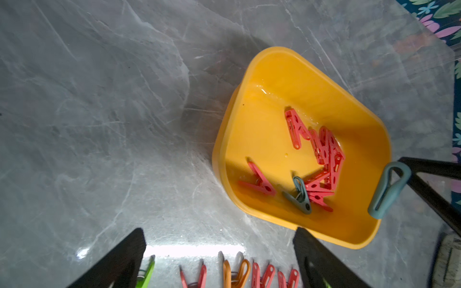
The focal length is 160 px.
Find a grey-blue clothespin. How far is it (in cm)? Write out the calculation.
Position in the image: (389, 189)
Edge pixels: (370, 215), (403, 162)
Apparent size = √((403 − 370)² + (215 − 162)²) = 62 px
Physical size ≈ 5.5 cm
Distance = focal length × physical size / apparent size = 160 × 5.5 / 62 = 14.2 cm
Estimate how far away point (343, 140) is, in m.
0.264
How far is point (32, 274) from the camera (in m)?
0.143
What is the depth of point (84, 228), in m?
0.158
